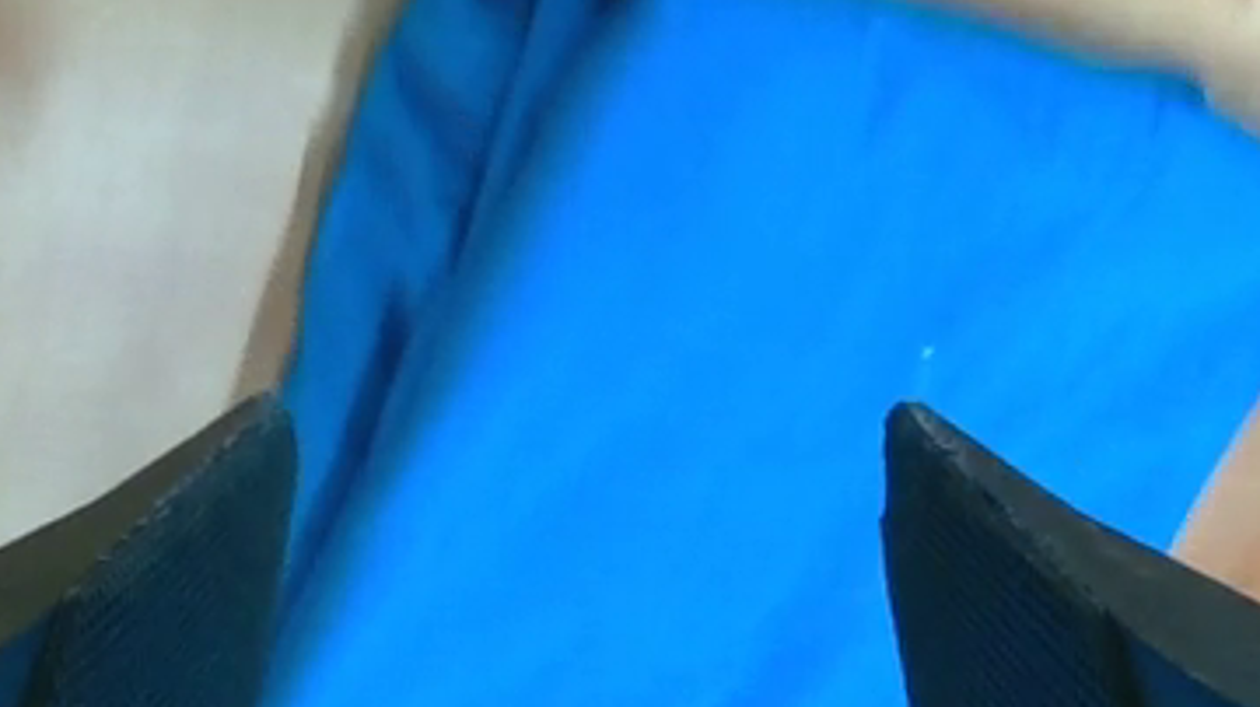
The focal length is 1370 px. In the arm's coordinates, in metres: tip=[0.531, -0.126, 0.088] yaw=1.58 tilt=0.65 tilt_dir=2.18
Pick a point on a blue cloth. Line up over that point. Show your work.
Blue cloth: pixel (691, 197)
Spot straight below the gripper: (378, 234)
Error right in the picture ≈ 0.041 m
Error up in the picture ≈ 0.002 m
Picture right, in the arm's axes = (cos(yaw), sin(yaw)) = (cos(1.58), sin(1.58)) = (-0.009, 1.000)
Picture up, in the arm's axes = (-sin(yaw), cos(yaw)) = (-1.000, -0.009)
Move = error right × picture right + error up × picture up = 0.041 × (-0.009, 1.000) + 0.002 × (-1.000, -0.009) = (-0.002, 0.041) m
Goal = tip + move = (0.531, -0.126) + (-0.002, 0.041) = (0.529, -0.085) m
Length of the move = √((-0.002)² + 0.041²) = 0.041 m
Already lined up (within 0.02 m)? 0.041 ≥ 0.02, so no
